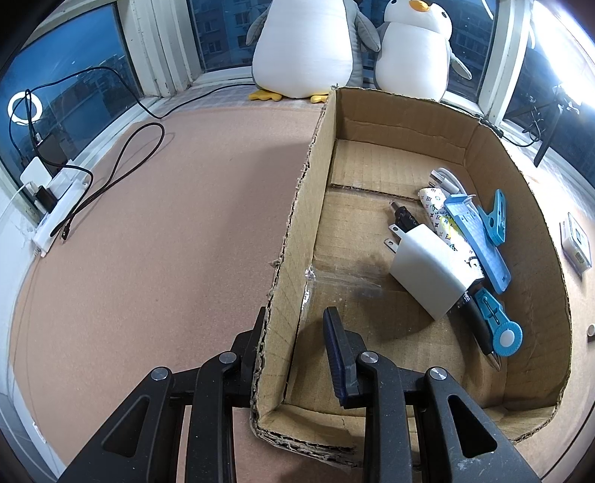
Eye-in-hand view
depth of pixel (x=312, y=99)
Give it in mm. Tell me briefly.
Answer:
The z-distance from the camera to pixel (x=312, y=99) is 297mm.
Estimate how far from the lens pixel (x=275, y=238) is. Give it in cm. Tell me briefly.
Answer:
In this image, the depth of pixel (x=275, y=238) is roughly 16.7cm.
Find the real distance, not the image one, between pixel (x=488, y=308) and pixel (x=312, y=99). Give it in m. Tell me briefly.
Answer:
The distance of pixel (x=488, y=308) from pixel (x=312, y=99) is about 0.334m.
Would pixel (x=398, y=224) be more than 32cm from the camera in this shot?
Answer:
No
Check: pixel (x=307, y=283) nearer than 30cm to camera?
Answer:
Yes
